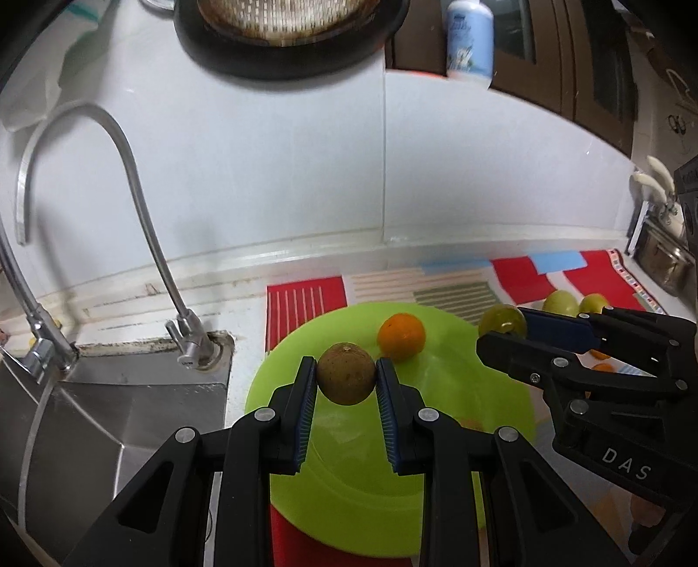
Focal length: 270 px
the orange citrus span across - 0.041 metres
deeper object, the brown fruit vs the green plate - the green plate
